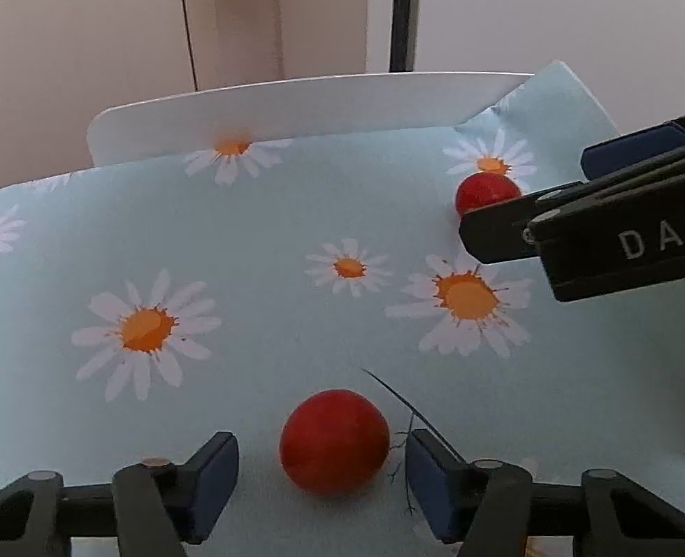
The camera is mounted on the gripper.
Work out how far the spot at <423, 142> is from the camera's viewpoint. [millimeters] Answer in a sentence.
The camera is separated from the spot at <423, 142> by 297 mm.

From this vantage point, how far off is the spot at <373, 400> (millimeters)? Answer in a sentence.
The picture puts the spot at <373, 400> at a depth of 183 mm.

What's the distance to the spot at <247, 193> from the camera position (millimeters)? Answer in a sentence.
The camera's distance to the spot at <247, 193> comes out to 262 mm.

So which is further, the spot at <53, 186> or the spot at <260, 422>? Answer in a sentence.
Between the spot at <260, 422> and the spot at <53, 186>, the one that lies farther from the camera is the spot at <53, 186>.

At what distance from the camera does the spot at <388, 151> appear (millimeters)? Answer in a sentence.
By my estimate, the spot at <388, 151> is 290 mm from the camera.

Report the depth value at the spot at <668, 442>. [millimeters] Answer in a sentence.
The depth at the spot at <668, 442> is 167 mm.

